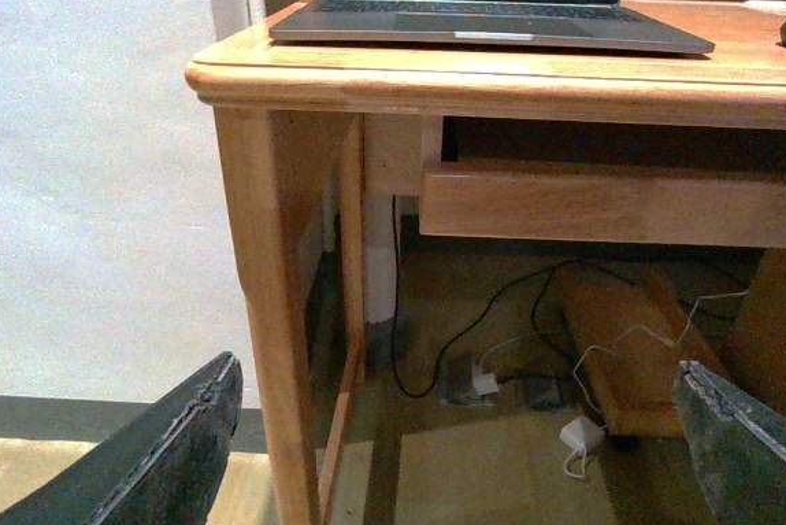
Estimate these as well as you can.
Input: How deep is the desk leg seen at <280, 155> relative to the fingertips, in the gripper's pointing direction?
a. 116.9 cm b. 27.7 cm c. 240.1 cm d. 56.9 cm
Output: b. 27.7 cm
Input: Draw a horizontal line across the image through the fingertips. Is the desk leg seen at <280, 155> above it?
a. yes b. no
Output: a. yes
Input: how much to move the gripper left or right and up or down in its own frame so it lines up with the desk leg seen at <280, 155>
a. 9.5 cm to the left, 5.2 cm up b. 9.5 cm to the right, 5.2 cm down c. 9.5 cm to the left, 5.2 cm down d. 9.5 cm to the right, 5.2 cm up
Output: c. 9.5 cm to the left, 5.2 cm down
